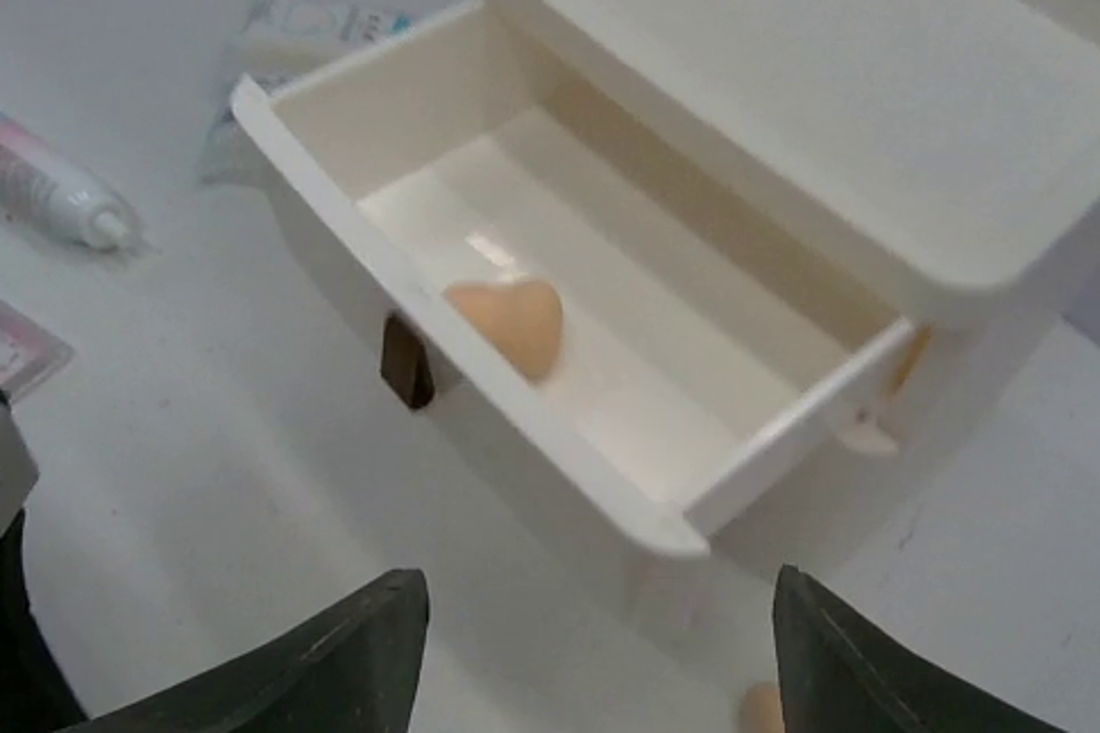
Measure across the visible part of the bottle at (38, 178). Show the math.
Real size: about 4.8 cm
Opposite edges: (16, 212), (57, 152)
Size in pixels = sqrt((57 - 16)^2 + (212 - 152)^2) = 73 px
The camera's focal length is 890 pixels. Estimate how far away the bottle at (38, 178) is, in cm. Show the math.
Depth = focal length * real size / size in pixels = 890 * 4.8 / 73 = 58.5 cm
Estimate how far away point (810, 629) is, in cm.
12.5
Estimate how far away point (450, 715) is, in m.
0.454
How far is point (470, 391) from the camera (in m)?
0.297
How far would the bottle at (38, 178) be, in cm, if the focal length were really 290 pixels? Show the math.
Depth = focal length * real size / size in pixels = 290 * 4.8 / 73 = 19.1 cm
